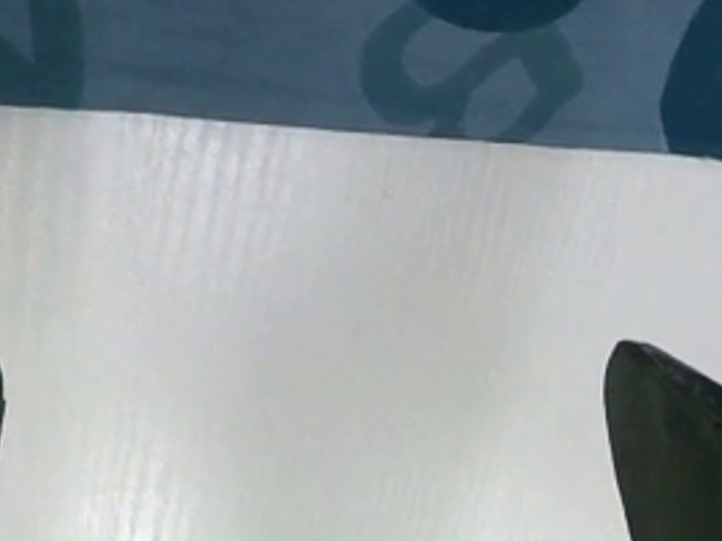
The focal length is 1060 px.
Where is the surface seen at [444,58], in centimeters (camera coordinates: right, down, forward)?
(1.9, -4.9, 24.6)

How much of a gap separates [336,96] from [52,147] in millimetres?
64

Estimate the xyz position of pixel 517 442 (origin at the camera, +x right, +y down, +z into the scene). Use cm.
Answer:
(4.7, 5.2, 32.7)

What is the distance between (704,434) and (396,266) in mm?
159

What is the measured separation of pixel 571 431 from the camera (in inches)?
13.24

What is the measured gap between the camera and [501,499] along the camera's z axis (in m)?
0.336

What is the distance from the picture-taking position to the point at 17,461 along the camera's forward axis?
0.801ft

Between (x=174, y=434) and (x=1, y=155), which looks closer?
(x=1, y=155)

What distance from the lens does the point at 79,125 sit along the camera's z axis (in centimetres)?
21.2

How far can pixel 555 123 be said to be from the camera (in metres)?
0.271

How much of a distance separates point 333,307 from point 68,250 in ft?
0.236

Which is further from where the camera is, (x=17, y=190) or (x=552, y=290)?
(x=552, y=290)

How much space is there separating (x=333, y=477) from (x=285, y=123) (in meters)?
0.110

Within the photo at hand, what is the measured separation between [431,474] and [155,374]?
101mm

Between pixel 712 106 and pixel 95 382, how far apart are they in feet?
0.591

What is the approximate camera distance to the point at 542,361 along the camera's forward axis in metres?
0.314

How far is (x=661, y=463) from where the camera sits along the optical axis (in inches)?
5.08

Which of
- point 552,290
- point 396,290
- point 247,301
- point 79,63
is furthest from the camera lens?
point 552,290

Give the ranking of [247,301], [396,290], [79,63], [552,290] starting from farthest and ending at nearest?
[552,290], [396,290], [247,301], [79,63]

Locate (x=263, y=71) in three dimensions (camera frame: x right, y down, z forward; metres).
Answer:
(-0.021, -0.043, 0.225)

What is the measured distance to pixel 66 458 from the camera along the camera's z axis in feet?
0.821

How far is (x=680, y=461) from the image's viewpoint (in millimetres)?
123

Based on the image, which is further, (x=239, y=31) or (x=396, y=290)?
(x=396, y=290)
